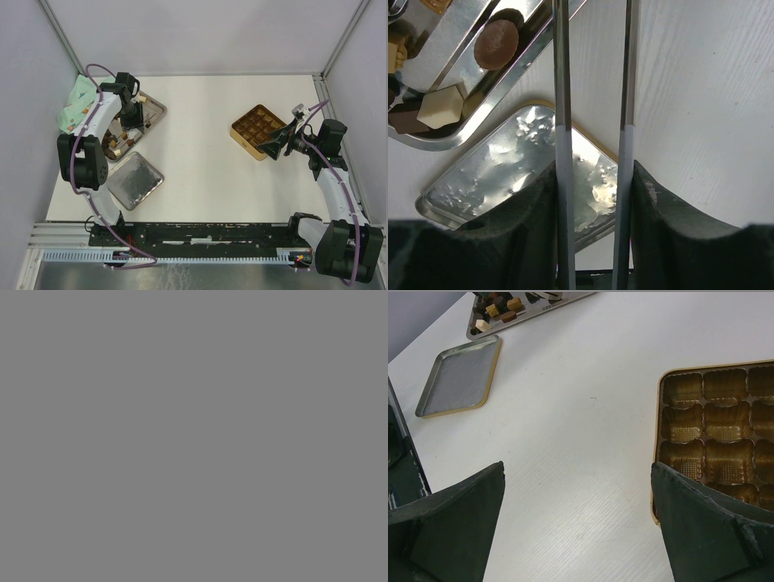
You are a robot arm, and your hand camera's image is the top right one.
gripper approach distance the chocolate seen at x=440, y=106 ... 2.6 inches
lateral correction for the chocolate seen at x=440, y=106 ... Left
